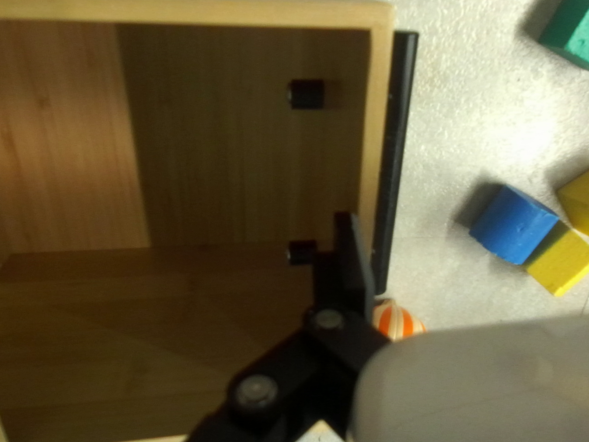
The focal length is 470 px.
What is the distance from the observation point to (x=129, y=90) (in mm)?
250

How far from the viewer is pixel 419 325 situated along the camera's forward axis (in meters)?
0.321

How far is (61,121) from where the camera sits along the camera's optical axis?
0.829 feet

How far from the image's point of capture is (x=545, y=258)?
31.0cm

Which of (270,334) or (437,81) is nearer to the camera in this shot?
(270,334)

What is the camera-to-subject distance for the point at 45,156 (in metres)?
0.260

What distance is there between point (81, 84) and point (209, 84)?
0.064 meters

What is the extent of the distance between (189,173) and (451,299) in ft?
0.706

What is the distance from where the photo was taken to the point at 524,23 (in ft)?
0.863

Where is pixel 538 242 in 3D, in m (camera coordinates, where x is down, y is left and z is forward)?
(0.014, -0.162, 0.304)

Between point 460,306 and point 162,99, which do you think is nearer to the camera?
point 162,99

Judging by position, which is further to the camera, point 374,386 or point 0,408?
point 0,408

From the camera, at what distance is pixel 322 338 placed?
0.101 meters

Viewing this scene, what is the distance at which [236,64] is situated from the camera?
24.8 centimetres

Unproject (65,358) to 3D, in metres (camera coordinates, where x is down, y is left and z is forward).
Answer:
(0.059, 0.098, 0.209)

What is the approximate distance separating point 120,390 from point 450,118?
231mm

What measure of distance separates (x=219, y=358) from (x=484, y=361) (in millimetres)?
154
